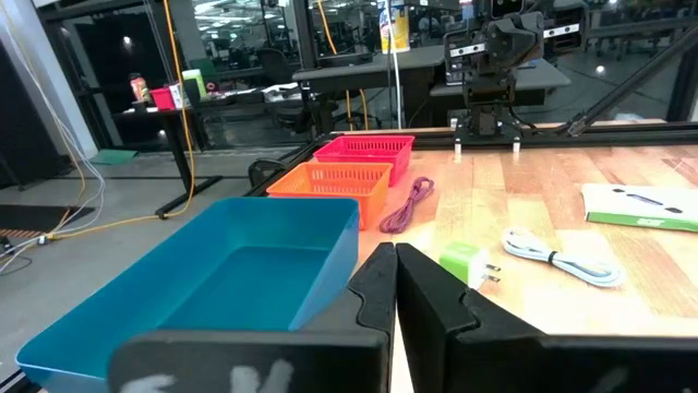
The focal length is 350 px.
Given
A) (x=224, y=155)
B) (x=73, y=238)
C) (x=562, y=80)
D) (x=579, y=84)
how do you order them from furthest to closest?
1. (x=224, y=155)
2. (x=579, y=84)
3. (x=73, y=238)
4. (x=562, y=80)

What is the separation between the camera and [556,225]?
42.0 centimetres

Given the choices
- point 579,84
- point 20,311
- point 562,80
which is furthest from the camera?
point 579,84

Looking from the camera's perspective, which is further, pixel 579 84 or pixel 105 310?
pixel 579 84

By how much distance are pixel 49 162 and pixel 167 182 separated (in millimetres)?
1706

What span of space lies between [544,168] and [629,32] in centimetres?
336.9

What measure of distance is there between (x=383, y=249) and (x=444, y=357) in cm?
4.2

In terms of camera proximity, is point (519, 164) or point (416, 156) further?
point (416, 156)

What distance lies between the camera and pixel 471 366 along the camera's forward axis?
0.051 m

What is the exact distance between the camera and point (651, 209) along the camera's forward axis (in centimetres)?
39.9

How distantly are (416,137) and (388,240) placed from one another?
404 millimetres

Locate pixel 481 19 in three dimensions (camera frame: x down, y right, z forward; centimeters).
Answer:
(-27.7, 19.8, 53.6)

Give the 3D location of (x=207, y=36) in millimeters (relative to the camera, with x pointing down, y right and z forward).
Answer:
(-1686, -1489, 3613)

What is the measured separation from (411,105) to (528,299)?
814 mm

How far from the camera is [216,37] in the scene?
3590mm

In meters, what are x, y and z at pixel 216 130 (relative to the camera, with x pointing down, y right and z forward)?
(-0.776, -1.512, 3.923)

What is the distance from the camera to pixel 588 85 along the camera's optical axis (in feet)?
10.297

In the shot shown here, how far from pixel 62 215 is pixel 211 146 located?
1.558m

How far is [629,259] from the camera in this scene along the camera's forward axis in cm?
34.9

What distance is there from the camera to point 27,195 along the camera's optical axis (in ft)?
11.443

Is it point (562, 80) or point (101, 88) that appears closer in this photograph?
point (562, 80)

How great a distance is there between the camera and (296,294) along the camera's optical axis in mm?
362

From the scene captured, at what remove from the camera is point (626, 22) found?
114.26 inches
